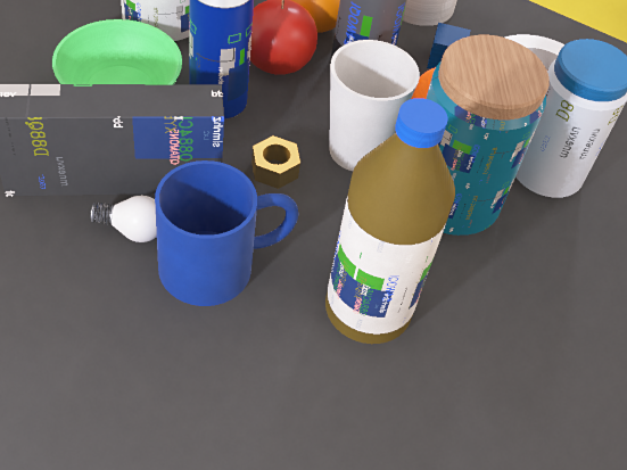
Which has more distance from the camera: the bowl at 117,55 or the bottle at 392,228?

bowl

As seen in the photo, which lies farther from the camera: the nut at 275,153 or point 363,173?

nut at 275,153

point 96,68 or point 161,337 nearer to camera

point 161,337

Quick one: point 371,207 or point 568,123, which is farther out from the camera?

point 568,123

